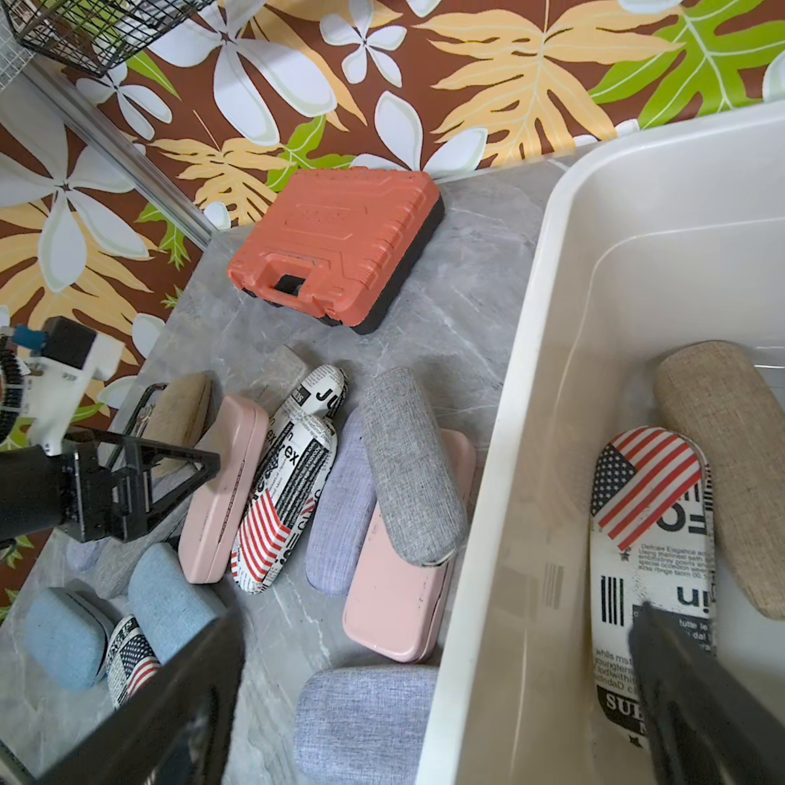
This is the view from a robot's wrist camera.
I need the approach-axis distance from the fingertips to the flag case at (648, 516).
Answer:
13.7 cm
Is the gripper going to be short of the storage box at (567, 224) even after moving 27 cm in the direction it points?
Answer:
No
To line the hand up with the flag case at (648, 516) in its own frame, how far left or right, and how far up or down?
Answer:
Right by 12.9 cm, down by 8.6 cm
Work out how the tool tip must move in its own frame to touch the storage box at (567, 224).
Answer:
Right by 6.9 cm, up by 5.9 cm, forward by 16.7 cm
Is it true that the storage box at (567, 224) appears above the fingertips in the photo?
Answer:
Yes
